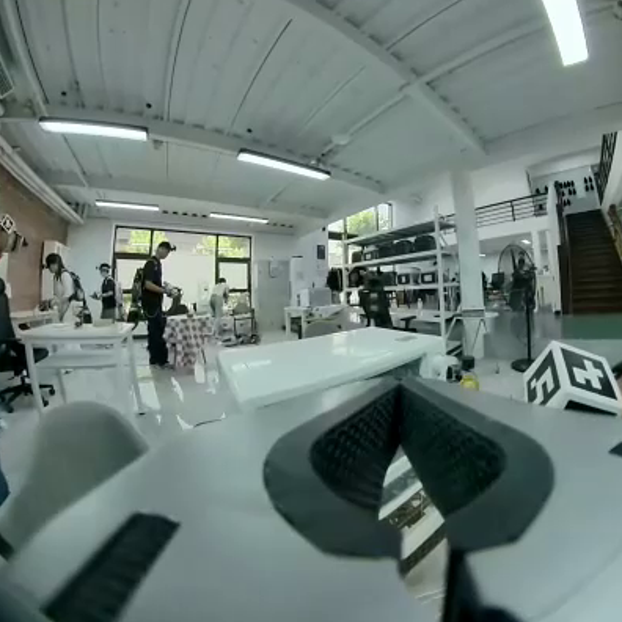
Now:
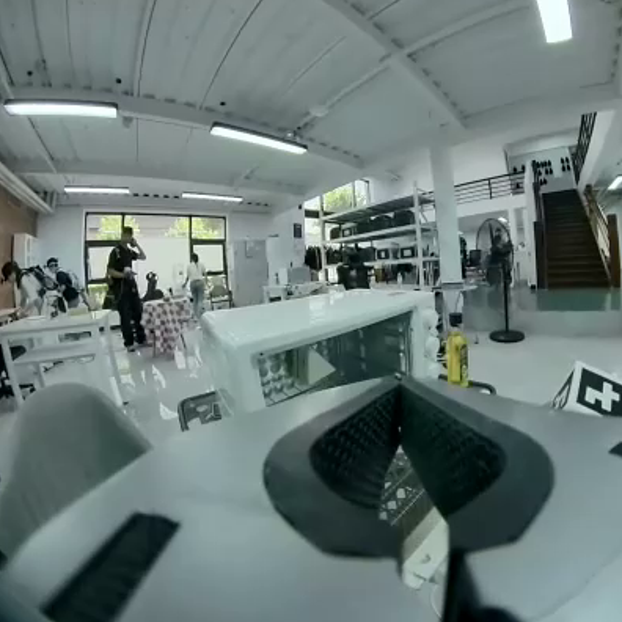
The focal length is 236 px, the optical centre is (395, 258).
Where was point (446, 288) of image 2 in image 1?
[467, 315]
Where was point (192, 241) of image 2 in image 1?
[218, 258]
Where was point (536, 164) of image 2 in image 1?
[559, 184]
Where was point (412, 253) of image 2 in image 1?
[432, 278]
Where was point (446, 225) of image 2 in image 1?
[467, 250]
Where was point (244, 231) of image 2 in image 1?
[268, 251]
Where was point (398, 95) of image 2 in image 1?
[418, 122]
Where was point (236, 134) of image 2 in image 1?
[262, 160]
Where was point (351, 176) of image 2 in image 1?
[374, 200]
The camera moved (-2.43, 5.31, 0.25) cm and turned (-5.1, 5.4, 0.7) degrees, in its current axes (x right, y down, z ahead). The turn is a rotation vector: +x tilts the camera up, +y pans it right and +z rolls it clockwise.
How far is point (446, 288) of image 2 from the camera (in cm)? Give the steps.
In image 1: (467, 315)
Lens distortion: small
With the camera's turn undone = (467, 315) rotated by (5.1, -5.4, -0.7) degrees = (443, 291)
Shift in x = 443 - 446 = -3 px, too small to triangulate
Depth by eye ≈ 262.1 cm
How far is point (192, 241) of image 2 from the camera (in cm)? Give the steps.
In image 1: (218, 258)
Lens distortion: too large to triangulate
Depth by eye ≈ 453.0 cm
